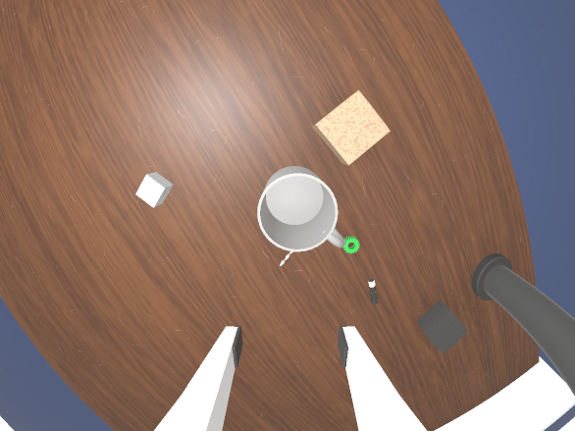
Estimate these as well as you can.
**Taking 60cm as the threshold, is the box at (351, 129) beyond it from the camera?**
No

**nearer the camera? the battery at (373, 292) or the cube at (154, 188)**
The cube

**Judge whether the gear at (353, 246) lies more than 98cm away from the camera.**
No

